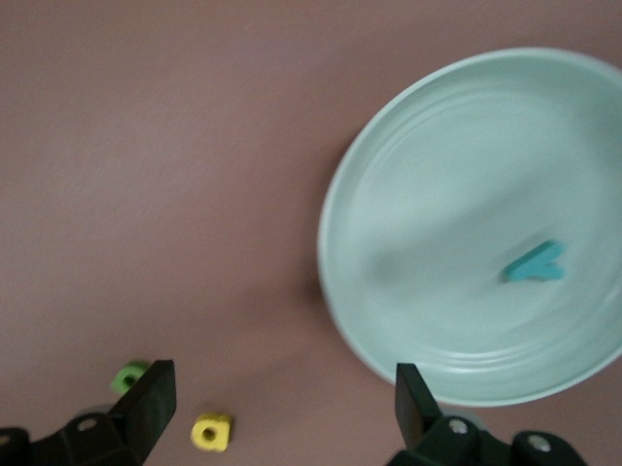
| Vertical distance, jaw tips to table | 7.9 cm |
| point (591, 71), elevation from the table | 2.4 cm |
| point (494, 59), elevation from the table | 2.6 cm |
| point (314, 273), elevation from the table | 0.0 cm |
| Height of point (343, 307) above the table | 2.6 cm |
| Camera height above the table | 22.4 cm |
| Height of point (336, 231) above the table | 2.1 cm |
